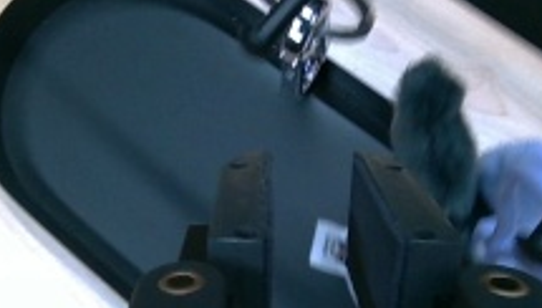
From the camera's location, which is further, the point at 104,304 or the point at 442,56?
the point at 442,56

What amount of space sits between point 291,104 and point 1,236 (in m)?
0.174

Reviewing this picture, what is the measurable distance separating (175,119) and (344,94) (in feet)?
0.304

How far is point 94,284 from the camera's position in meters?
0.286

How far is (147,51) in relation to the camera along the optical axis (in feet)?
1.027

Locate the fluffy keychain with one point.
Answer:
[513, 208]

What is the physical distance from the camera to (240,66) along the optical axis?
0.306 metres

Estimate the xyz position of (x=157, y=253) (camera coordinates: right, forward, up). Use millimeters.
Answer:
(-59, 285, -53)

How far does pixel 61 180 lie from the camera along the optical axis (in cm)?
30.0

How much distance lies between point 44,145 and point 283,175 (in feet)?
0.444

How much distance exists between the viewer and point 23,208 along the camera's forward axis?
0.906ft

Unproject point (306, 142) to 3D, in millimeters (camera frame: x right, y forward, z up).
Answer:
(19, 293, 6)

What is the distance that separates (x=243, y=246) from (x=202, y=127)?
0.748ft

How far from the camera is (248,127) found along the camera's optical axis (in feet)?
0.976

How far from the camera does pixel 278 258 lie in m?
0.280

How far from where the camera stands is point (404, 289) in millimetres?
75

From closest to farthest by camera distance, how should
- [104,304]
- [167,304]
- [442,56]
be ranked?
1. [167,304]
2. [104,304]
3. [442,56]

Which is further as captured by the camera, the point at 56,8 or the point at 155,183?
the point at 56,8
